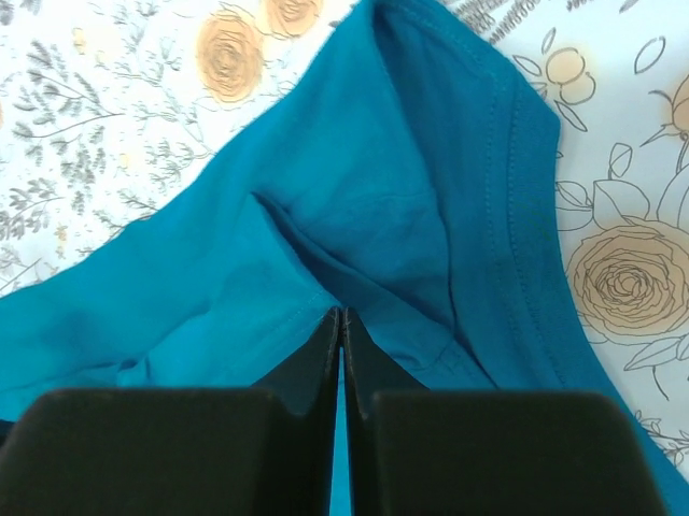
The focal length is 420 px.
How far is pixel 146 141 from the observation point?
22.6cm

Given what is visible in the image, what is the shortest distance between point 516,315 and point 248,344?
12.4 cm

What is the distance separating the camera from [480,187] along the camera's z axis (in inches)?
5.69

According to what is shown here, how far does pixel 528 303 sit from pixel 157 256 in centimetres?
18.7

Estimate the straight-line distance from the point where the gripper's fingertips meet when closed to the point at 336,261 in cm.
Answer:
3.2

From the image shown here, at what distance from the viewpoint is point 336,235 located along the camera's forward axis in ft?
0.565

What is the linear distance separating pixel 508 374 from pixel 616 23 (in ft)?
0.389

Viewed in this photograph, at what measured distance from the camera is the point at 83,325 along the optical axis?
297 mm

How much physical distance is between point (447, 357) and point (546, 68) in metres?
0.106

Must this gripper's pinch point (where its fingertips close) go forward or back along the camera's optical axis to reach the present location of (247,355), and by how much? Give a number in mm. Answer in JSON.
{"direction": "forward", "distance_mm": 60}

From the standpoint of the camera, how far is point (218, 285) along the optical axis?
220 millimetres

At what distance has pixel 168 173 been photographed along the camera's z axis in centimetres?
22.4

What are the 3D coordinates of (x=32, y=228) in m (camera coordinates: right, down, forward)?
(-0.230, -0.025, 0.309)

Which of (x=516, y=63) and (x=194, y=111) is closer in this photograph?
(x=516, y=63)

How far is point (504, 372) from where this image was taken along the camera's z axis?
0.521 feet

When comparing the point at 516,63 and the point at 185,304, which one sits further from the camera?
the point at 185,304

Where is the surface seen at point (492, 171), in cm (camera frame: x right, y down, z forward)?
(5.0, -3.1, 14.2)

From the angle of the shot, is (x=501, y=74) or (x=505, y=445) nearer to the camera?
(x=505, y=445)

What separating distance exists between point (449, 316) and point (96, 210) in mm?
228

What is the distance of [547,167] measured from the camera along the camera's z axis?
13.6 cm

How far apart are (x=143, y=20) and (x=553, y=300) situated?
223mm

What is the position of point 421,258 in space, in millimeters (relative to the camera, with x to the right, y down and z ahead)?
(29, -2, 159)

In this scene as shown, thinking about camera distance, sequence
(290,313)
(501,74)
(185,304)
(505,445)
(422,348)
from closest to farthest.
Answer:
(505,445)
(501,74)
(422,348)
(290,313)
(185,304)

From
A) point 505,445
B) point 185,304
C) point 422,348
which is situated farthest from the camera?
point 185,304

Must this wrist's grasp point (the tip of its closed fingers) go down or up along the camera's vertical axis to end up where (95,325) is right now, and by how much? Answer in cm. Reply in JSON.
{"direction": "down", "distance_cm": 2.4}

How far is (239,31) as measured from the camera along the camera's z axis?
180 mm

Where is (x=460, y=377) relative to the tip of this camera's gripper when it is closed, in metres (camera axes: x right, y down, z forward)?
(0.047, 0.026, 0.016)
